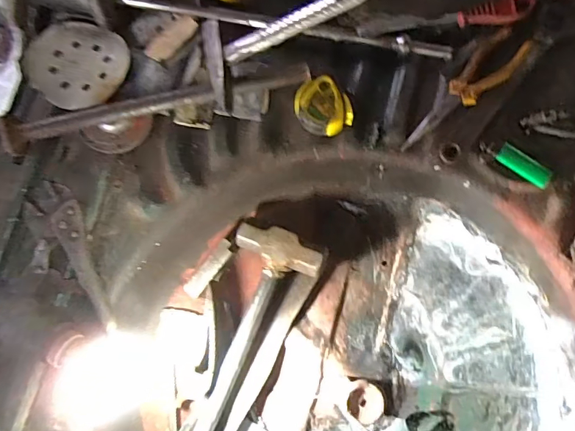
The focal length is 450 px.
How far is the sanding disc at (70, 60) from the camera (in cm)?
55.6
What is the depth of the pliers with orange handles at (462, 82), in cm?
55.7
